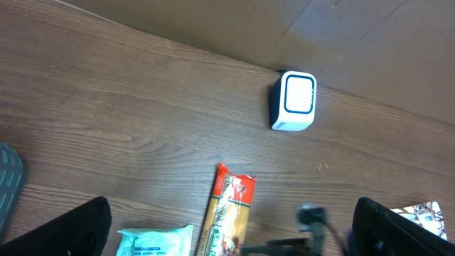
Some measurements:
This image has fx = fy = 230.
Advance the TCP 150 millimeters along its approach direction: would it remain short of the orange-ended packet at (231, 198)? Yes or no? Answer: Yes.
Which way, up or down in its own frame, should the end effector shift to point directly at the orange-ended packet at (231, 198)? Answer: Down.
